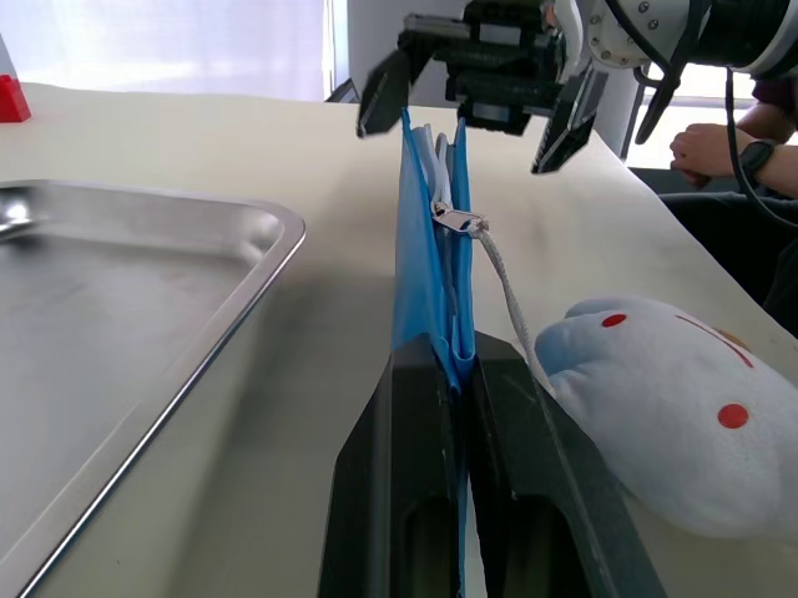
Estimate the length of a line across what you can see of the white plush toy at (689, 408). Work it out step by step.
True span ≈ 5.6 cm
Edge pixels: (629, 489), (737, 344)
Span in pixels = √((737 − 629)² + (489 − 344)²) = 181 px
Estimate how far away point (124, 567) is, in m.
0.136
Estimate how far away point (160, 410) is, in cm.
14.8
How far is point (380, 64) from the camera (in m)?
0.222
